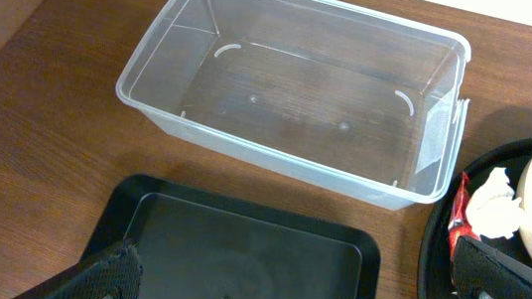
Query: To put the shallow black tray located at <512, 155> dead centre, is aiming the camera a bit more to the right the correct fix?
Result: yes
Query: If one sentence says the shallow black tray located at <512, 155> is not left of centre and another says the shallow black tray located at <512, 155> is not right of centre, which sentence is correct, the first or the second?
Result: the first
